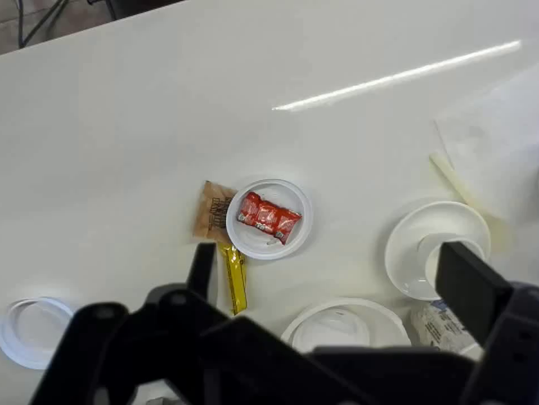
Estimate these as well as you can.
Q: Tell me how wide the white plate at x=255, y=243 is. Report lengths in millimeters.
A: 94 mm.
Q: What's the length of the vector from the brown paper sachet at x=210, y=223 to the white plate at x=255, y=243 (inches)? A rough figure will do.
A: 2 in.
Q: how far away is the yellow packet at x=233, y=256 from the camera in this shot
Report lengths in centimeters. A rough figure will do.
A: 45 cm.
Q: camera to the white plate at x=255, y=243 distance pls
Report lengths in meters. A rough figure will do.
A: 0.45 m.
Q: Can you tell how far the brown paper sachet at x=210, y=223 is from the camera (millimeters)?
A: 441 mm.
